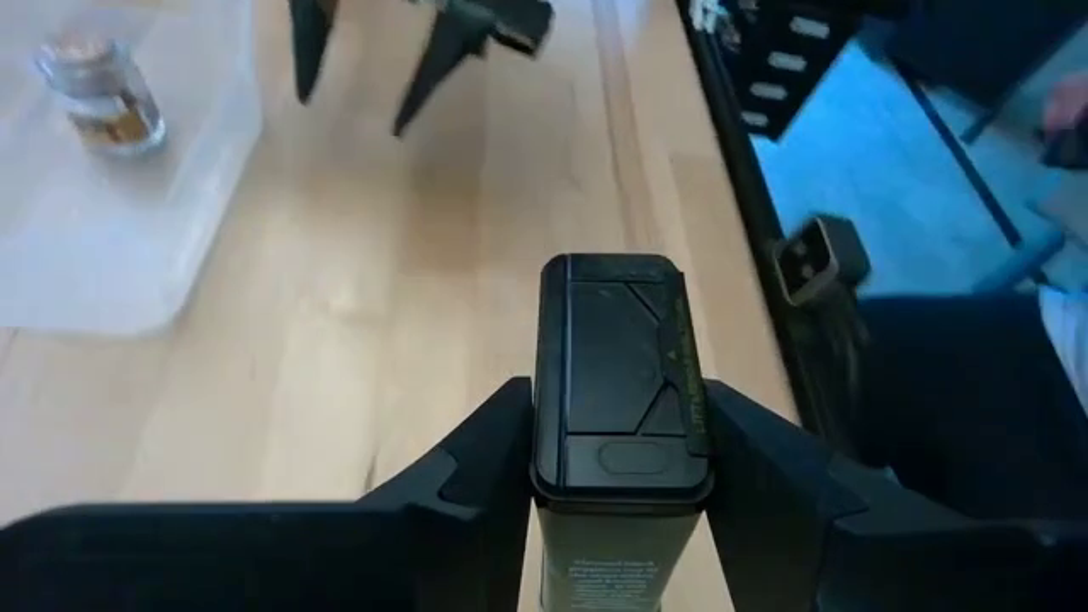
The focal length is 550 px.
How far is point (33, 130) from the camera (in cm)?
31.4
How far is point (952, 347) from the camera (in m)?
0.64
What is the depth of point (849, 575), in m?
0.06
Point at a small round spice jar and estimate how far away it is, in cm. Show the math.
Pixel: (85, 62)
Opposite edges: (68, 114), (138, 72)
Size in pixels = √((138 − 68)² + (114 − 72)²) = 82 px
Real size ≈ 4.1 cm
Distance = focal length × real size ÷ size in pixels = 550 × 4.1 ÷ 82 = 27.5 cm
